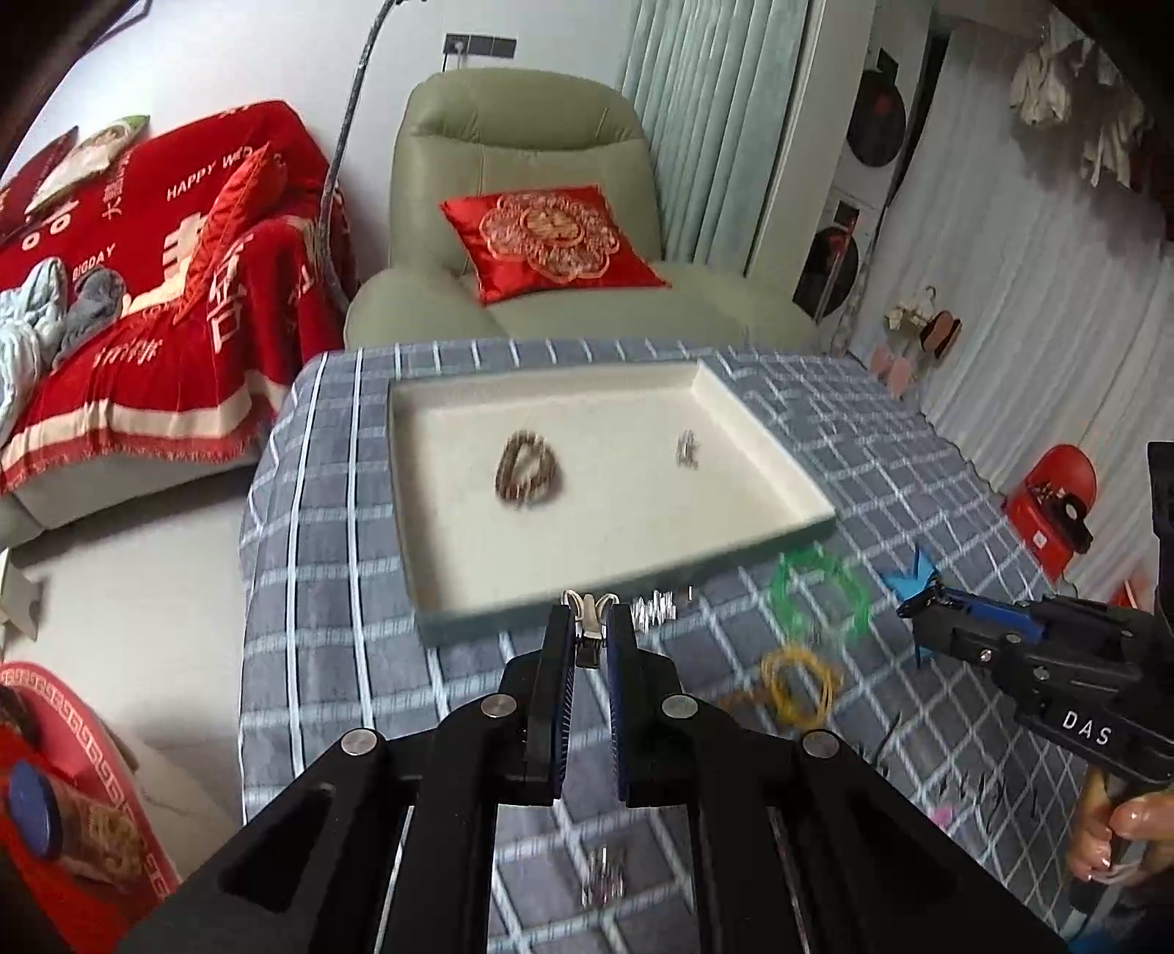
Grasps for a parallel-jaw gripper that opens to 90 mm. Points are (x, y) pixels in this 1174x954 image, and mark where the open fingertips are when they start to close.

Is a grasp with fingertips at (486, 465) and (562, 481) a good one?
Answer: Yes

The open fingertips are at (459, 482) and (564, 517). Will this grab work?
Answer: No

